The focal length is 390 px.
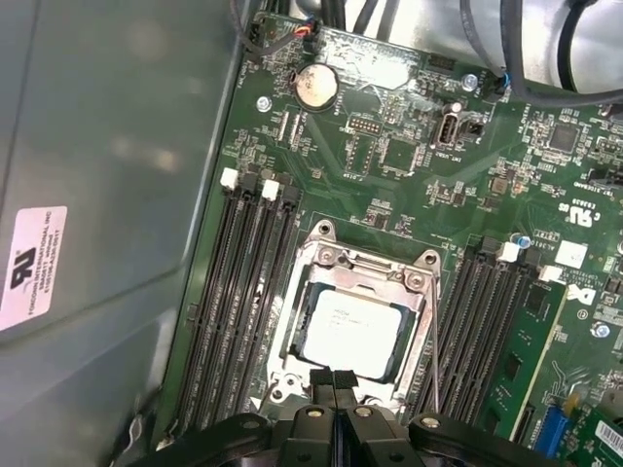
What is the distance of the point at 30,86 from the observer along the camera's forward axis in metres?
0.081

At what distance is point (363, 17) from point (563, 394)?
0.743 feet

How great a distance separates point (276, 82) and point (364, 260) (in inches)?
3.97

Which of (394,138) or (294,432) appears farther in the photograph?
(394,138)

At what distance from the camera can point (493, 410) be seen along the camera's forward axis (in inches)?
7.53

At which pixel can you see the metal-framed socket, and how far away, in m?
[421, 282], 0.194 m

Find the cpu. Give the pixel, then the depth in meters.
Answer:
(350, 332), 0.198 meters

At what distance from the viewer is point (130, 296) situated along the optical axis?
6.08 inches

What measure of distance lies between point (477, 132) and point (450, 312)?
3.56 inches

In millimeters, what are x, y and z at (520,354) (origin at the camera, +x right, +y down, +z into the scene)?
(100, 56, 182)

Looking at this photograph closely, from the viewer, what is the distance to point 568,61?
0.614ft

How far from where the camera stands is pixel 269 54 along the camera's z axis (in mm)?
194

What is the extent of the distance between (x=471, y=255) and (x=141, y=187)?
6.12 inches

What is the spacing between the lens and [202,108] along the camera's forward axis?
17.3 centimetres

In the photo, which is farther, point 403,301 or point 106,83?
point 403,301

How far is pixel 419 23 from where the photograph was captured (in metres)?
0.201

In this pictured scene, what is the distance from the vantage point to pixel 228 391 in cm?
21.4

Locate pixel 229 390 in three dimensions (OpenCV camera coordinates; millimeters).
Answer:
(-46, 85, 214)

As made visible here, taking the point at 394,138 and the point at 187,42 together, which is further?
the point at 394,138
